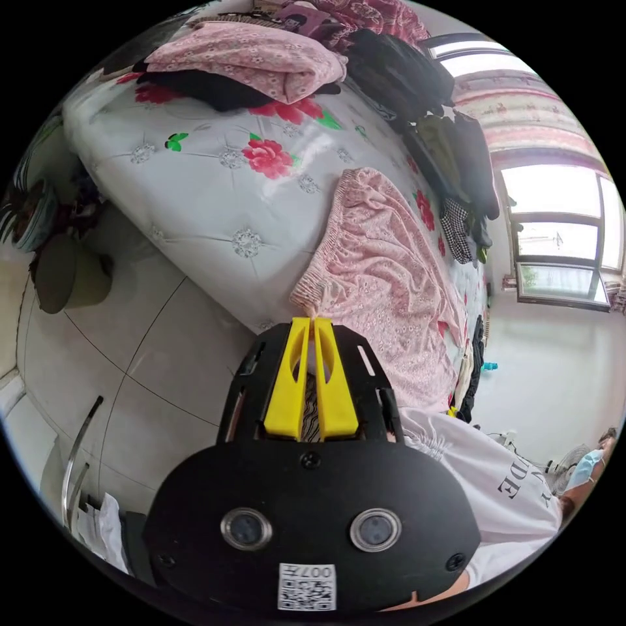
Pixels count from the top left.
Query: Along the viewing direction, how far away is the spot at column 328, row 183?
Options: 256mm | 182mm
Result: 256mm
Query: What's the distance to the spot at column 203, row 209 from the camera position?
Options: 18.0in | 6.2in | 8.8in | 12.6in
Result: 6.2in
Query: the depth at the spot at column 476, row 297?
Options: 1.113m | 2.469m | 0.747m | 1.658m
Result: 1.113m
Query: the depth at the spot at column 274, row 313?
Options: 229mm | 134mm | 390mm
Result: 229mm
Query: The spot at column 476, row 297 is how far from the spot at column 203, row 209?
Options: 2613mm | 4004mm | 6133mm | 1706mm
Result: 1706mm
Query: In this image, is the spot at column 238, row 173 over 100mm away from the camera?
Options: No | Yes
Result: Yes
